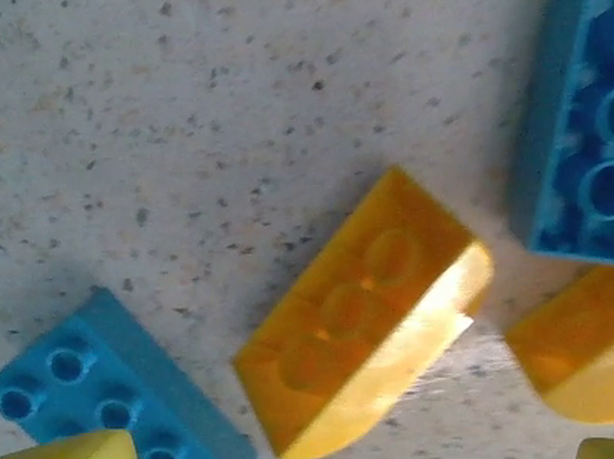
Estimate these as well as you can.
Operator: Suppose someone exchanges the positions of the small yellow lego at x=385, y=299 and the large blue brick at x=95, y=372; where would the small yellow lego at x=385, y=299 sit relative to the large blue brick at x=95, y=372 in the photo, right or left?
Robot: Left
Operator: If someone who confuses left with right were asked to point at the object on the right here, which would they point at, the small yellow lego at x=385, y=299 or the large blue brick at x=95, y=372?
Robot: The large blue brick
